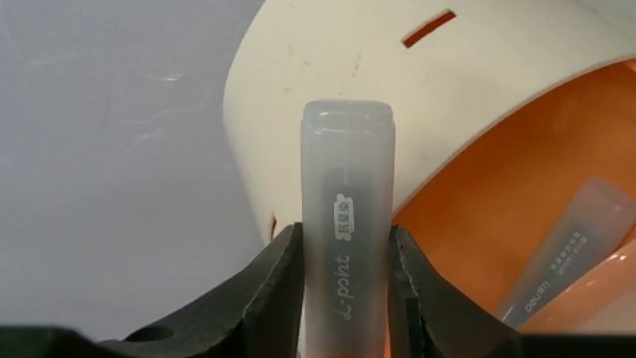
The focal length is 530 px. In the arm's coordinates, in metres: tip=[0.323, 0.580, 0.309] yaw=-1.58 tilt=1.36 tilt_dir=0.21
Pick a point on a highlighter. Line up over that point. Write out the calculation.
Highlighter: at (348, 135)
Where the gripper would land: (512, 283)
Error right in the picture ≈ 0.022 m, after correcting for the viewing angle (in raw pixels, the point is left of the landing spot)
Error up in the picture ≈ 0.018 m
Picture right, in the arm's axes = (cos(yaw), sin(yaw)) = (cos(-1.58), sin(-1.58)) = (-0.009, -1.000)
Picture up, in the arm's axes = (-sin(yaw), cos(yaw)) = (1.000, -0.009)
Move = error right × picture right + error up × picture up = 0.022 × (-0.009, -1.000) + 0.018 × (1.000, -0.009) = (0.018, -0.022) m
Target = tip + move = (0.323, 0.580) + (0.018, -0.022) = (0.341, 0.558) m
Distance to move = √(0.018² + (-0.022)²) = 0.028 m
Lined up before the move (within 0.02 m)? 0.028 ≥ 0.02, so no
